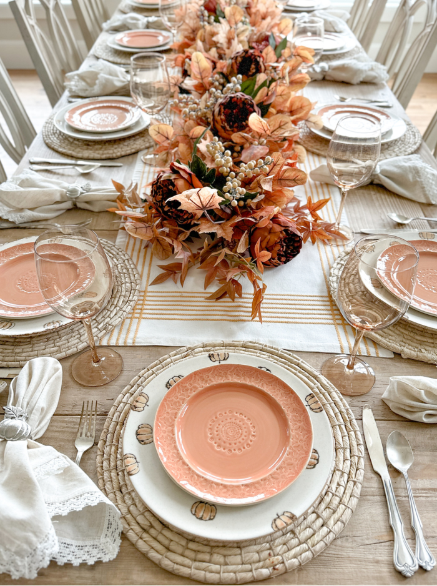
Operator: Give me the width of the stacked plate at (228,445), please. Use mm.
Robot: around 280 millimeters
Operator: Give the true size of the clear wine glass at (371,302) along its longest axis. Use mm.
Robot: around 234 millimeters
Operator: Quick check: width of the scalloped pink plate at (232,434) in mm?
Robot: around 214 millimeters
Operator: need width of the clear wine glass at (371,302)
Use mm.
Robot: around 101 millimeters
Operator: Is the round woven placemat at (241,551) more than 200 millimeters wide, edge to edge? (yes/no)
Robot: yes
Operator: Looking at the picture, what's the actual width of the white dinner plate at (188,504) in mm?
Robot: around 268 millimeters
